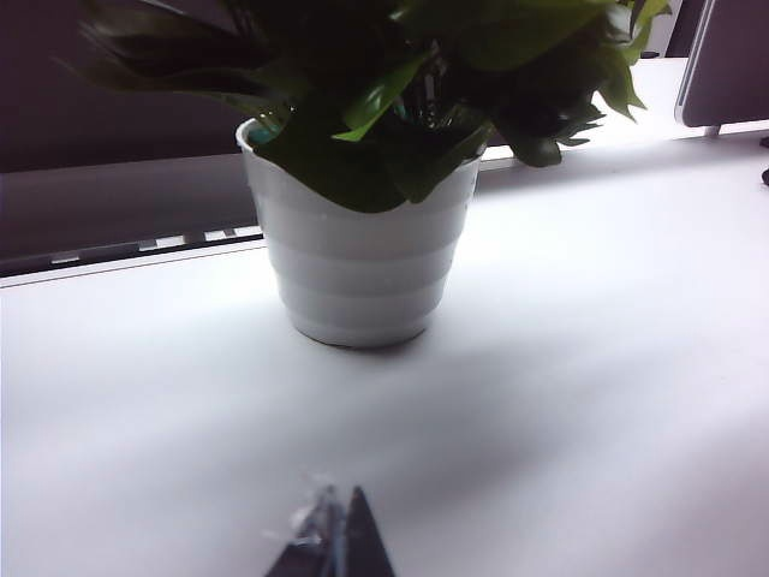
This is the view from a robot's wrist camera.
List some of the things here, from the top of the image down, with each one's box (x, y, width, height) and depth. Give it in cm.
- green artificial plant: [79, 0, 590, 213]; 20.3 cm
- black monitor: [675, 0, 94, 126]; 87.1 cm
- white plant pot: [237, 120, 242, 227]; 34.0 cm

